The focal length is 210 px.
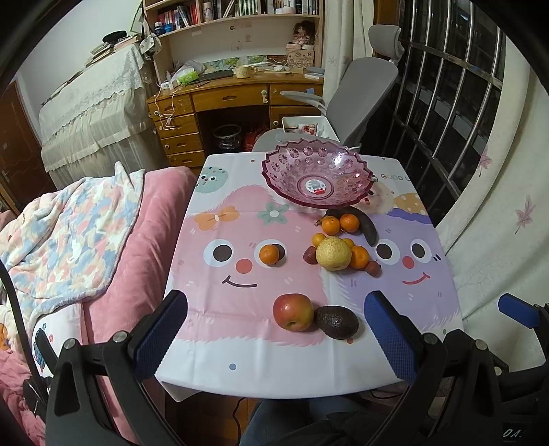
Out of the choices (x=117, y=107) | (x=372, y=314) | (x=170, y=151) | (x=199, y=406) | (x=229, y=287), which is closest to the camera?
(x=372, y=314)

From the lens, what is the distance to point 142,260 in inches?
23.59

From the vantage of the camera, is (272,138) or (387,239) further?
(272,138)

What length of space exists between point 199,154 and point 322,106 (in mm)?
956

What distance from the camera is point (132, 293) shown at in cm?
53.3

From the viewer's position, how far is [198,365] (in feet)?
1.02

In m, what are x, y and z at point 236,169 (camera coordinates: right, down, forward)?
(-0.111, -0.191, 0.611)

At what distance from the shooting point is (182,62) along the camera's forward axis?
1199 millimetres

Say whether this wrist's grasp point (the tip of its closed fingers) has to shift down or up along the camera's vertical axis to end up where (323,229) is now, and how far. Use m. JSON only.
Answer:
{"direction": "up", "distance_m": 0.043}

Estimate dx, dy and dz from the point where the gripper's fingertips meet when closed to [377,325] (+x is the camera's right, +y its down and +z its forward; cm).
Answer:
(5.4, 1.3, -3.9)

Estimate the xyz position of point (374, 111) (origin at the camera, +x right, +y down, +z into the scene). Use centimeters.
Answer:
(35.4, -42.4, 58.8)

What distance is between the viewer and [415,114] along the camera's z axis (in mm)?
619

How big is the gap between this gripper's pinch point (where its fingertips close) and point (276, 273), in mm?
291

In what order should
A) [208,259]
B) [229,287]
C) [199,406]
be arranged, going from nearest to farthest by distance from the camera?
[229,287], [208,259], [199,406]

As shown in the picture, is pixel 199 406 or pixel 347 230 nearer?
pixel 347 230

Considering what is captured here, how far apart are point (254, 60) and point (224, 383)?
6.328ft

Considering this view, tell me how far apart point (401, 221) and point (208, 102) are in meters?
1.28

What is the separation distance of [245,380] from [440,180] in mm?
794

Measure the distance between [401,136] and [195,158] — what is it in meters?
1.40

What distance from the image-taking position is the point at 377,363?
299mm

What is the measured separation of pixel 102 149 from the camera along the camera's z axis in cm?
117.6

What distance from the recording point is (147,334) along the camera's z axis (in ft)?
0.23

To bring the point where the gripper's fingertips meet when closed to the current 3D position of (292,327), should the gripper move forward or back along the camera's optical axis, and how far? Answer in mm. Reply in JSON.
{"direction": "forward", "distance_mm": 198}

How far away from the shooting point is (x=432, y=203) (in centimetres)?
60.0

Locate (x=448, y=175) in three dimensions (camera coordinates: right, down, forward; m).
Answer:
(0.575, -0.188, 0.492)

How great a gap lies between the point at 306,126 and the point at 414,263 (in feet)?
3.01

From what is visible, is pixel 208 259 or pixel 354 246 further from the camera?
pixel 208 259
